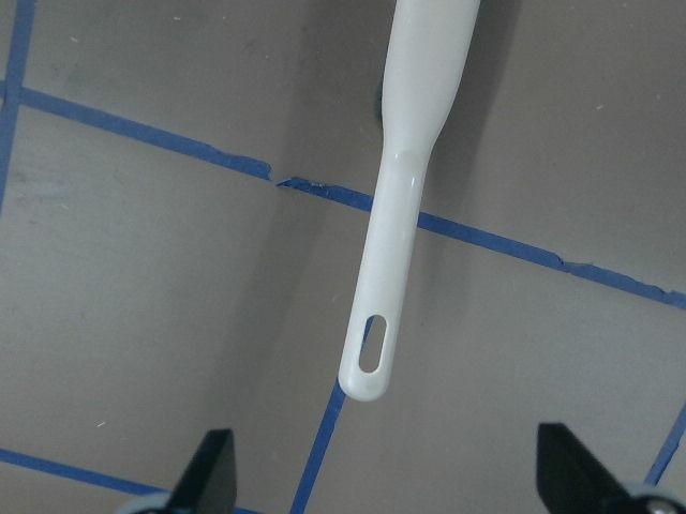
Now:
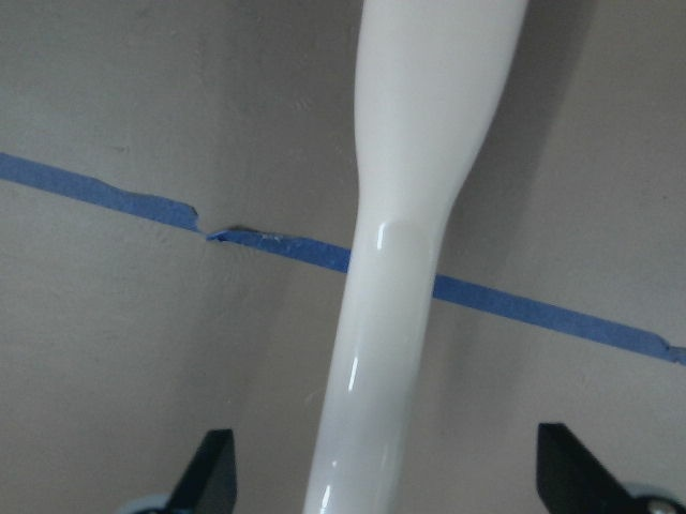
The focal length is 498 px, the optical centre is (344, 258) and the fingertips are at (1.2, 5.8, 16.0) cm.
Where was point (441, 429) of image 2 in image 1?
[420, 320]
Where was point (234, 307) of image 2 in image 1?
[289, 232]
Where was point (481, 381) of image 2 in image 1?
[446, 285]
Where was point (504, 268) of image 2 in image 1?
[460, 208]
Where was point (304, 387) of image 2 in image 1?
[331, 290]
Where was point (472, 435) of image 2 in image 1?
[440, 324]
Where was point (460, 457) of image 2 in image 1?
[432, 341]
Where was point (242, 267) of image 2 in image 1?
[297, 204]
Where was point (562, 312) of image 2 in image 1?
[496, 237]
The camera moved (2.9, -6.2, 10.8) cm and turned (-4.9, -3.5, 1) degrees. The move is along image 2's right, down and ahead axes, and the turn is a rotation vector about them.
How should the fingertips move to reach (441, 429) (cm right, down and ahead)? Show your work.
In image 1: (420, 320)
Lens distortion: small
Corrected for the turn = (420, 320) rotated by (4.9, 3.5, -1) degrees = (452, 276)
Parallax in y = 276 - 429 = -153 px
Pixels from centre = 276 - 258 = 18 px
Depth = (focal length * move down - pixels from centre * move ahead) / parallax = (498 * (-6.2) - 18 * 10.8) / (-153) = (-3087.6 - 194.4) / (-153) = -3282 / (-153) = 21.5 cm
Right of the camera = (x - centre x) * depth / focal length = (441 - 344) * 21.5 / 498 = 4.2 cm
Down from the camera = (y - centre y) * depth / focal length = (429 - 258) * 21.5 / 498 = 7.4 cm
Offset = (right, down, depth) - fingertips = (4.2, 7.4, 21.5) - (1.2, 5.8, 16.0) = (3.0, 1.6, 5.5) cm
Between the fingers? no
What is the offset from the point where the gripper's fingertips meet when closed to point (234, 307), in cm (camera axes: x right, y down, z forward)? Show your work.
In image 1: (289, 232)
Lens distortion: small
Corrected for the turn = (289, 232) rotated by (4.9, 3.5, -1) degrees = (319, 190)
Parallax in y = 190 - 307 = -117 px
Pixels from centre = 190 - 258 = -68 px
Depth = (focal length * move down - pixels from centre * move ahead) / parallax = (498 * (-6.2) - (-68) * 10.8) / (-117) = (-3087.6 - (-734.4)) / (-117) = -2353.2 / (-117) = 20.1 cm
Right of the camera = (x - centre x) * depth / focal length = (234 - 344) * 20.1 / 498 = -4.4 cm
Down from the camera = (y - centre y) * depth / focal length = (307 - 258) * 20.1 / 498 = 2.0 cm
Offset = (right, down, depth) - fingertips = (-4.4, 2.0, 20.1) - (1.2, 5.8, 16.0) = (-5.6, -3.8, 4.1) cm
Between the fingers? no
